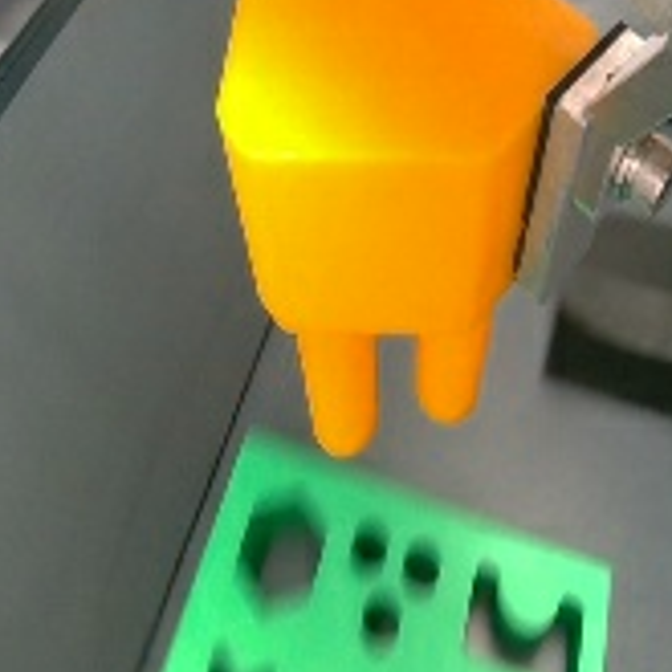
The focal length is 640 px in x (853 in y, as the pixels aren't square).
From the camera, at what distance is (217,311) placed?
478 millimetres

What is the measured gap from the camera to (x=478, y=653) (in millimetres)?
398

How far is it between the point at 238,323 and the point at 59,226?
0.440ft

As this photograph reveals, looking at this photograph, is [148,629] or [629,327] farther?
[629,327]

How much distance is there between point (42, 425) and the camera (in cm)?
39.8

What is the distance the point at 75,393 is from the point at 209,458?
0.098m

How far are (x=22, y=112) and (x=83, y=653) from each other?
0.250 meters

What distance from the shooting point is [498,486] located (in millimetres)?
439

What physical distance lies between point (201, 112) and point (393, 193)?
0.405m

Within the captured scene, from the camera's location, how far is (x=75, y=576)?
0.402 meters

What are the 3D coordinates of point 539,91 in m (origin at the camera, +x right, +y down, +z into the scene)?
(0.036, -0.033, 0.109)

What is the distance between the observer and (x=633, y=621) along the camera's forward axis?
0.395 metres

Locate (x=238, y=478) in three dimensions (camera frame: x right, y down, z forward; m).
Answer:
(-0.060, 0.066, 0.411)

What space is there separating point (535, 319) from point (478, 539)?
163 mm

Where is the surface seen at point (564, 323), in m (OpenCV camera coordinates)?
(0.153, -0.006, 0.416)

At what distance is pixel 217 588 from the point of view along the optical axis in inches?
15.19

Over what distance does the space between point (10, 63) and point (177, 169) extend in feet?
0.393

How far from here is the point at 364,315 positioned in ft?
0.450

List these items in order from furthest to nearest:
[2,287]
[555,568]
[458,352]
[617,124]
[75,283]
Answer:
[75,283] > [2,287] > [555,568] > [458,352] > [617,124]

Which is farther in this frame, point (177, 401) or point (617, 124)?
point (177, 401)

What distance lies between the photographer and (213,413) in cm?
46.9

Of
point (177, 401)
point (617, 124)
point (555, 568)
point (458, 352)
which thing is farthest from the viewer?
point (177, 401)
